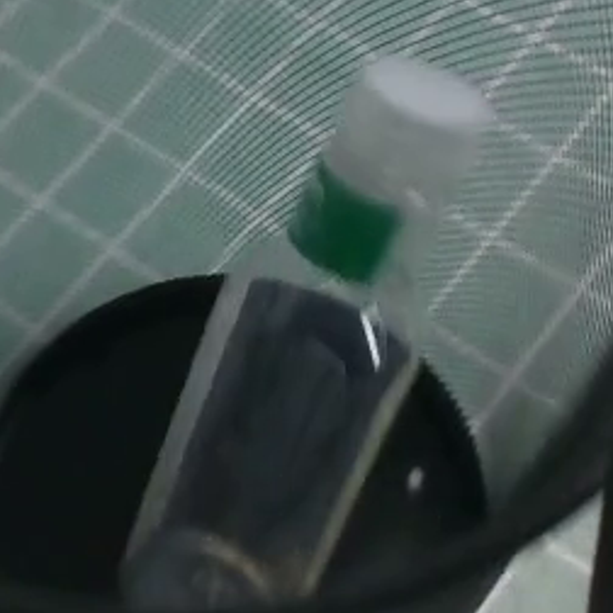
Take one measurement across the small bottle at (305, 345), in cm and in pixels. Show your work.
Actual span: about 6.1 cm
Endpoints: (214, 311), (410, 385)
Span in the image = sqrt((410 - 214)^2 + (385 - 311)^2) = 210 px
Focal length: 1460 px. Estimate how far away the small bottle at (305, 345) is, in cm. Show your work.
Depth = focal length * actual span / span in the image = 1460 * 6.1 / 210 = 42.4 cm
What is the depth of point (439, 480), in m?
0.537
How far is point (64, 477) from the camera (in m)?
0.547
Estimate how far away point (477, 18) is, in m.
0.642
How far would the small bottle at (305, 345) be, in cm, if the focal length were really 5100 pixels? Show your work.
Depth = focal length * actual span / span in the image = 5100 * 6.1 / 210 = 148.1 cm
